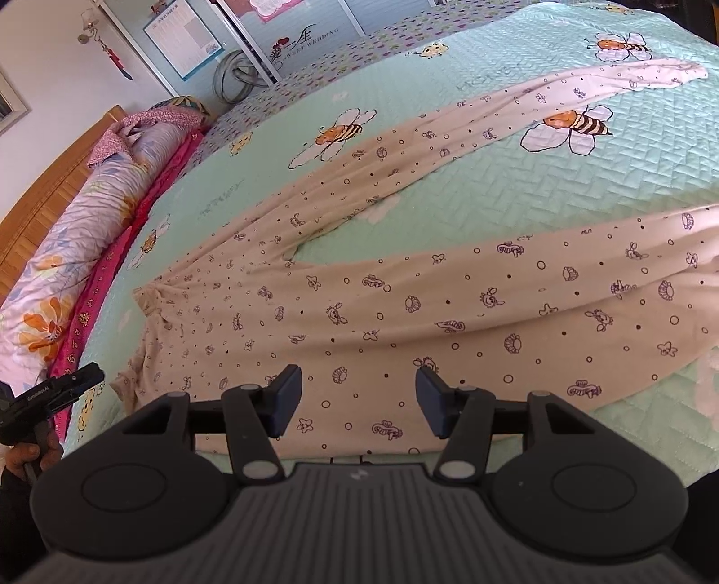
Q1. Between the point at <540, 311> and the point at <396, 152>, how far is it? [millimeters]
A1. 268

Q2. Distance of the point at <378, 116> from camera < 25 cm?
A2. no

